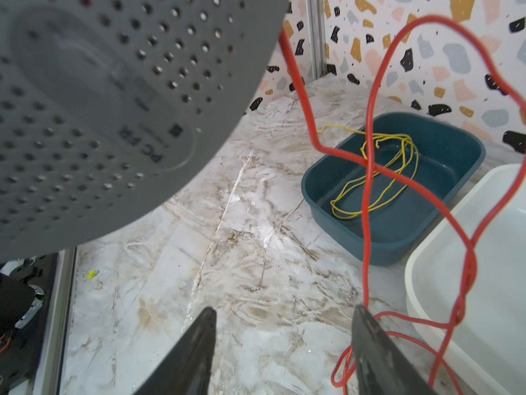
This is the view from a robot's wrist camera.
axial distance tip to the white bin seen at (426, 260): 13.3 centimetres
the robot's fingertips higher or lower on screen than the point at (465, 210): Lower
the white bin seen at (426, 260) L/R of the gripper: Right
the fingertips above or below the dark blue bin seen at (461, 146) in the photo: Below
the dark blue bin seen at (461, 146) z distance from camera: 34.8 centimetres
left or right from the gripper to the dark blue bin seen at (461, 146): Right
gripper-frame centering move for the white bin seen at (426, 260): 16.0 centimetres to the right, 10.0 centimetres down
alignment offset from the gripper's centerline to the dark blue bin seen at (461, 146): 26.7 centimetres to the right, 2.4 centimetres down
